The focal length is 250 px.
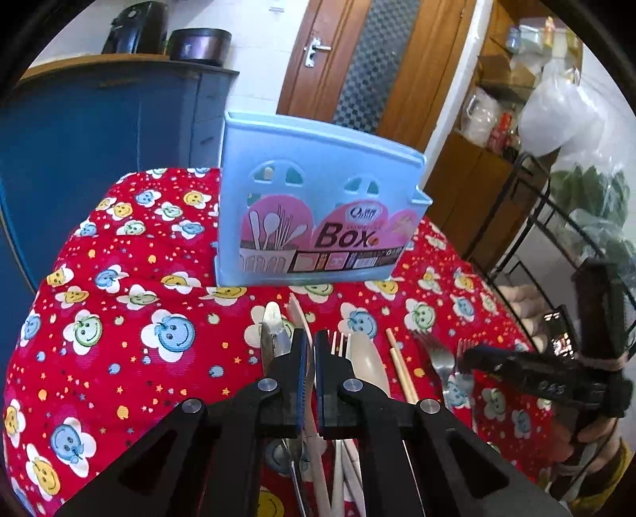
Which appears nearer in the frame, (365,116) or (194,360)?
(194,360)

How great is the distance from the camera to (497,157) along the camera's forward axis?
69.4 centimetres

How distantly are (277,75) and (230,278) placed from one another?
130.0 centimetres

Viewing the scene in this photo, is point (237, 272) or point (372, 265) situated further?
point (372, 265)

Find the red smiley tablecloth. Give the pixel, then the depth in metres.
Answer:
[131, 302], 0.153 metres

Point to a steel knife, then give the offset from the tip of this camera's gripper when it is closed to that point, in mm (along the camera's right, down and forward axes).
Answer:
[270,329], offset (-30, 5, 36)

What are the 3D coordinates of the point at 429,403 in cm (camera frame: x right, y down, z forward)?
(3.9, 4.3, 6.7)

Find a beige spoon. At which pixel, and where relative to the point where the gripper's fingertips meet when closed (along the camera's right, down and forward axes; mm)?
(368, 358), offset (41, 28, 41)

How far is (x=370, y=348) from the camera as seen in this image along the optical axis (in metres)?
0.177

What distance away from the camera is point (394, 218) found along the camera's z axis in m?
0.201

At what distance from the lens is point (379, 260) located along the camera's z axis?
0.775 feet

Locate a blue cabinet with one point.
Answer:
(100, 127)

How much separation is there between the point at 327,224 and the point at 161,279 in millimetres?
155

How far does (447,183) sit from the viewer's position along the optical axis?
3.339 ft

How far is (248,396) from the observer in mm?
72

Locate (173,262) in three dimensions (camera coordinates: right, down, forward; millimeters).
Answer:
(-136, -10, 212)

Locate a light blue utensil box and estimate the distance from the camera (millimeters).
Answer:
(315, 214), 167 millimeters

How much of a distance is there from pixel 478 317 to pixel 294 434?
274mm

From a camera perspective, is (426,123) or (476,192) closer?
(476,192)

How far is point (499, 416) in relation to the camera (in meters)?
0.151

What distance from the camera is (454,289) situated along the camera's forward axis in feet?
0.903

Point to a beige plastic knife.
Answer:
(297, 313)

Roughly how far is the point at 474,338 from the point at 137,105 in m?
0.860
